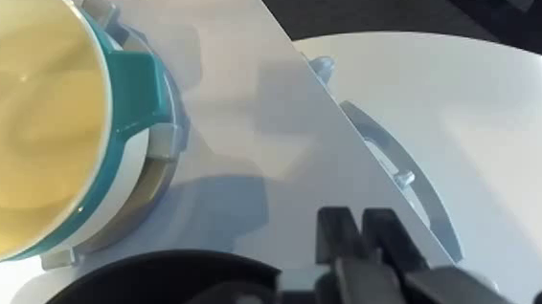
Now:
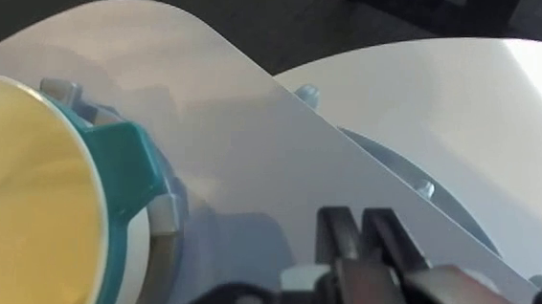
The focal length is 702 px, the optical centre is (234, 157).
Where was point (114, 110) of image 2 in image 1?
[144, 37]
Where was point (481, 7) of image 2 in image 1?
[540, 18]
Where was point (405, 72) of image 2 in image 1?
[440, 65]
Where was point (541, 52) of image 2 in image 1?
out of view
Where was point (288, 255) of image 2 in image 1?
[263, 204]
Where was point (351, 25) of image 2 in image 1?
[410, 4]
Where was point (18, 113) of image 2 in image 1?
[56, 20]
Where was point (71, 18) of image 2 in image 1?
out of view
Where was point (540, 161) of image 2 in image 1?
out of view
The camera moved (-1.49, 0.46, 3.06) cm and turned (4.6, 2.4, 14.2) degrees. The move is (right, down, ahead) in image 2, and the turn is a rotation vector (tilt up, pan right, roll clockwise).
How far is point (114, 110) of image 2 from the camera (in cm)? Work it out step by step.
Match in image 1: (144, 37)
Lens distortion: small
Without the rotation = (144, 37) rotated by (-4.6, -2.4, -14.2) degrees = (95, 122)
Parallax in x = 95 - 114 = -19 px
Pixels from centre = 95 - 234 = -139 px
Depth = (focal length · move right - pixels from centre · move ahead) / parallax = (702 · (-1.49) - (-139) · 3.06) / (-19) = (-1045.98 - (-425.34)) / (-19) = -620.64 / (-19) = 32.7 cm
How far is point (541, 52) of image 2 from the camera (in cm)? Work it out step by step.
Match in image 1: out of view, so can't triangulate
Estimated depth ≈ 73.7 cm
